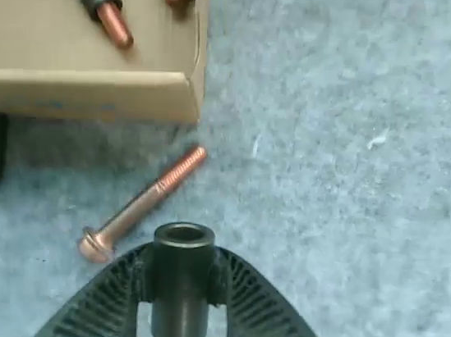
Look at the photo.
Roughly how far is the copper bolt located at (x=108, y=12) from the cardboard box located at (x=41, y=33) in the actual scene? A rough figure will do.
4 cm

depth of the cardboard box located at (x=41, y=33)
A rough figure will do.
19 cm

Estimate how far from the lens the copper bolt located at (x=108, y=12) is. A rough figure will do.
18 cm

